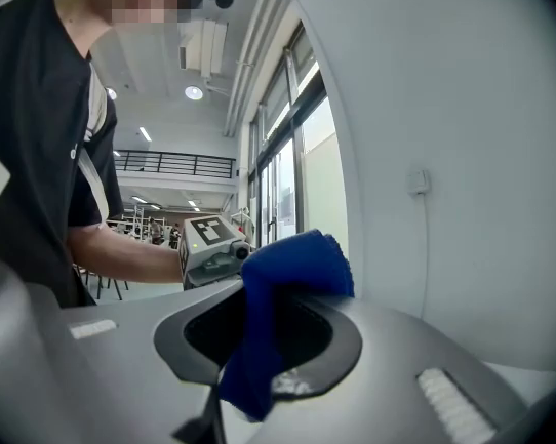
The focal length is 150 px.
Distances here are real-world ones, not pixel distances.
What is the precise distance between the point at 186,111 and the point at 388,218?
679.1 centimetres

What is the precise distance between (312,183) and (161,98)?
6.34m

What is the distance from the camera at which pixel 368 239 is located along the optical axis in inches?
26.46

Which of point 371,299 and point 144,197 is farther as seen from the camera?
point 144,197

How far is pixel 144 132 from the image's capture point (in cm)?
382.1

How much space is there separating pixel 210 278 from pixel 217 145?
6069 mm

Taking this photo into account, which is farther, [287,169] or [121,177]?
[121,177]

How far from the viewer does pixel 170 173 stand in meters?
4.34

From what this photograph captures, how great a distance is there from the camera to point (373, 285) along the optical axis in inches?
24.95

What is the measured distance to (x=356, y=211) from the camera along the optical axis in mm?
720

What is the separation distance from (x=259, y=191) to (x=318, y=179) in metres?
1.88

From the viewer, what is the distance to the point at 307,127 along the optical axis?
5.501 feet

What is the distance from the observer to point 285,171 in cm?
213.5

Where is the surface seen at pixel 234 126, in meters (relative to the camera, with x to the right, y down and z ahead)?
(-1.571, -3.518, 4.975)

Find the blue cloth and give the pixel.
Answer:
(290, 274)

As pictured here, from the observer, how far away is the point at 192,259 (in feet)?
0.58

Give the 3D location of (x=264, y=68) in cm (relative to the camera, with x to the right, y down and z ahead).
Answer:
(-22.5, -331.8, 245.0)

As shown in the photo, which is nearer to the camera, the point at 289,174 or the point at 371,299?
the point at 371,299
